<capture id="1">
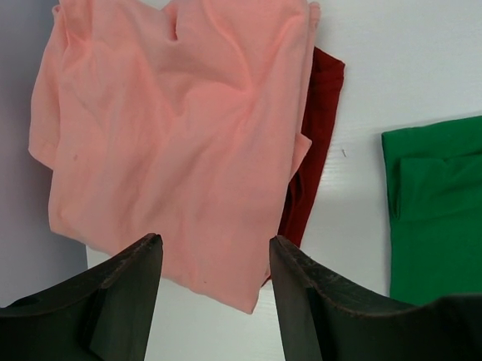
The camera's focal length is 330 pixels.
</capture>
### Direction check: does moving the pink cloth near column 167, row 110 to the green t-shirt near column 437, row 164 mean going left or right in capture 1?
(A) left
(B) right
(B) right

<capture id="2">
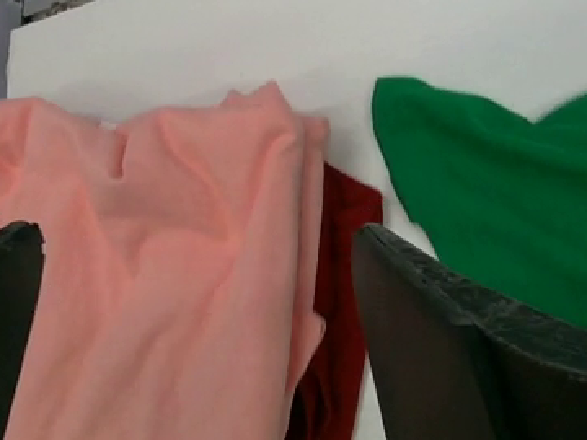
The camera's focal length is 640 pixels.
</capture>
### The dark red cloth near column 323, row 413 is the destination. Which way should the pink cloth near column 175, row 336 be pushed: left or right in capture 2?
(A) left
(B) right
(B) right

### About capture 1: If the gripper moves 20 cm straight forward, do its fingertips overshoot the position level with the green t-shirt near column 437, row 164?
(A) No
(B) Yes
(B) Yes

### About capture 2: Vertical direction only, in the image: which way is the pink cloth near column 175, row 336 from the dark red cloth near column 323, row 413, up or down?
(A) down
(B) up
(B) up

